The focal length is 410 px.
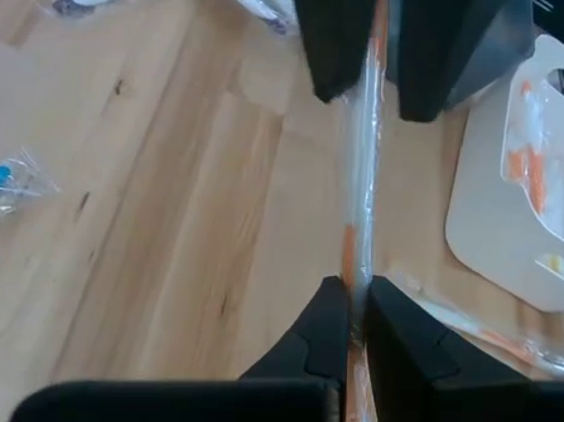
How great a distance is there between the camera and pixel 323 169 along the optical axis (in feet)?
0.938

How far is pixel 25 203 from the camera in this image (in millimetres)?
214

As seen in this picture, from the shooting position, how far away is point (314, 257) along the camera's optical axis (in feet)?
0.844

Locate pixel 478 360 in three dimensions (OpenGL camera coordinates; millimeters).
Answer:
(30, -23, -60)

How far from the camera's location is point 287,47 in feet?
1.041

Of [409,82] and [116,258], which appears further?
[116,258]

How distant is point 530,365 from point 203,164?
0.275 metres

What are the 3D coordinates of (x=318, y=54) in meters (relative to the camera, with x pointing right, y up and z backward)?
(0.009, 0.036, -0.094)

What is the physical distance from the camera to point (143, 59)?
0.880 ft

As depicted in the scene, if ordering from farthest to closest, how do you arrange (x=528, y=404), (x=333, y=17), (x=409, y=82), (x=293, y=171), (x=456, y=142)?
(x=456, y=142), (x=293, y=171), (x=409, y=82), (x=333, y=17), (x=528, y=404)

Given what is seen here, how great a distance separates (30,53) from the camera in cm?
24.4

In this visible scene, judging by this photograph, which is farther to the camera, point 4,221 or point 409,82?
point 4,221

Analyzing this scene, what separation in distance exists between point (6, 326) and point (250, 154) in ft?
0.510

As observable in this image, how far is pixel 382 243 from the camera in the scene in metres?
0.279

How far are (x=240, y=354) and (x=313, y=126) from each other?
165mm

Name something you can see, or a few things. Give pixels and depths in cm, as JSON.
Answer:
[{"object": "wrapped orange toothbrush", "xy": [361, 176], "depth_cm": 10.0}]

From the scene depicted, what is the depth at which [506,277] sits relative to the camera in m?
0.282

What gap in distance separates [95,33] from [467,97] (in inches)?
11.41
